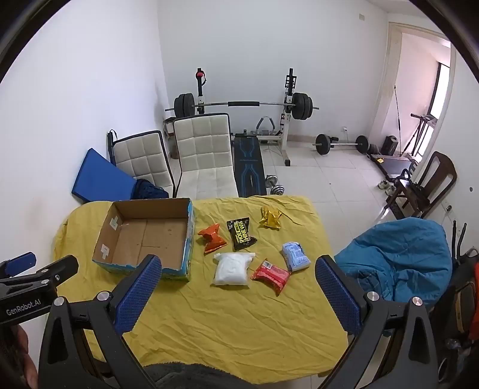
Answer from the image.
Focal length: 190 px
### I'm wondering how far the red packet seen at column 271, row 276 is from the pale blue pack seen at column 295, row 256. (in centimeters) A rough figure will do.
10 cm

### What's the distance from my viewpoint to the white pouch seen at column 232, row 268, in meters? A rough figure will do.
0.52 m

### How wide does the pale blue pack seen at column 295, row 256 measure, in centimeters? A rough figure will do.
7 cm

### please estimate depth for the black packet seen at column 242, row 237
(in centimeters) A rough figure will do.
63 cm

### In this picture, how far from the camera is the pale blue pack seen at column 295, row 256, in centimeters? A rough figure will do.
54 cm

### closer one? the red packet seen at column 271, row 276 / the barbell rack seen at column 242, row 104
the red packet

